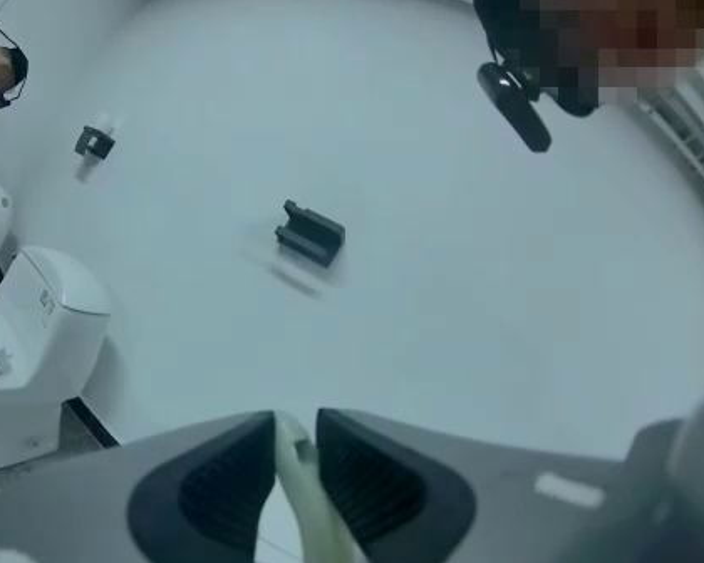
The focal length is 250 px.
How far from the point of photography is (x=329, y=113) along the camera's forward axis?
30.48 inches

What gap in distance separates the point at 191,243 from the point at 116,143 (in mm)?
756

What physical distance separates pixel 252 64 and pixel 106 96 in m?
0.941

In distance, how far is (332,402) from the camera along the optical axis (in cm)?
64.6

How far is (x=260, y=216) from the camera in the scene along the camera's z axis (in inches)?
28.09

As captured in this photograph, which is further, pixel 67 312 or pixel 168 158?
pixel 168 158

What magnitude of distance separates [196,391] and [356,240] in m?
0.664

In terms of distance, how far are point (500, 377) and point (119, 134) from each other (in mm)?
1759

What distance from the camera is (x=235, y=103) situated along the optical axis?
30.56 inches

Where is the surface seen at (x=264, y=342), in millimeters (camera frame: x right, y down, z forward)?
(-243, 174, 661)

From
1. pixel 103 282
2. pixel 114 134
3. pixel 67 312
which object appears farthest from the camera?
pixel 114 134

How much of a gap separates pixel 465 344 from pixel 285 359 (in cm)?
49.6

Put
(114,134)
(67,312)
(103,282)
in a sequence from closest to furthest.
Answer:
(67,312) < (103,282) < (114,134)

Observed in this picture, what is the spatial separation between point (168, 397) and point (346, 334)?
611 millimetres

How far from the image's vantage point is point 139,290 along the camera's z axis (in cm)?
66.3

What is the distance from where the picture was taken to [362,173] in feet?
2.440

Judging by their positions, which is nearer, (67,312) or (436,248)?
(67,312)

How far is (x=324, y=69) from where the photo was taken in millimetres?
807

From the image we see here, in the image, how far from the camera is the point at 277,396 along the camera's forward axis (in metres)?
0.641

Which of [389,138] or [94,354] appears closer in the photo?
[94,354]

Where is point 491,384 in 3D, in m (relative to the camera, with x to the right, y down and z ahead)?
(0.405, 0.283, 0.670)

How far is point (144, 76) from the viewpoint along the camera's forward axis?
0.810 meters

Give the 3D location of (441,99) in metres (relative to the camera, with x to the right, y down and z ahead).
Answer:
(0.345, -0.638, 0.800)
